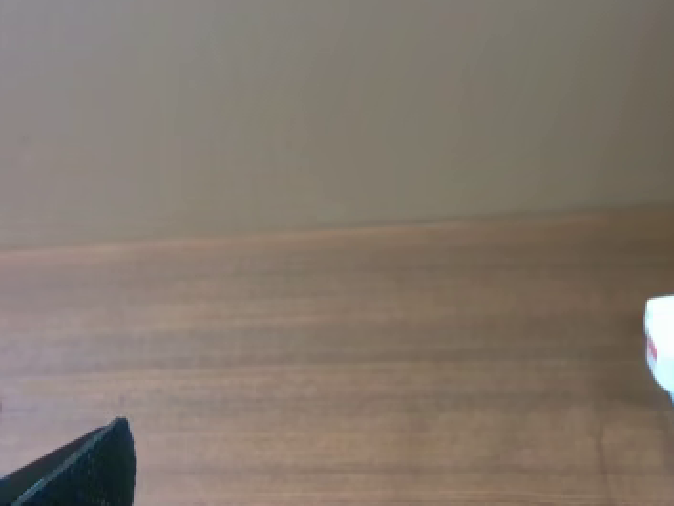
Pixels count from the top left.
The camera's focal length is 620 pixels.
How far are the surface at (424, 48) and the surface at (50, 380) from each other in metres? Just the number.
0.398
i need the depth for the surface at (4, 398)
[metres] Just the number.
0.477
What's the depth to the surface at (8, 430) in metres? Just the number.
0.441
The surface at (168, 111) — depth in metres? Just the number.
0.620
Please compute the straight-line distance between the surface at (168, 111) and the surface at (58, 159). [metres] Just the number.
0.135
Give me the depth of the surface at (426, 75). [metres] Just the number.
0.554
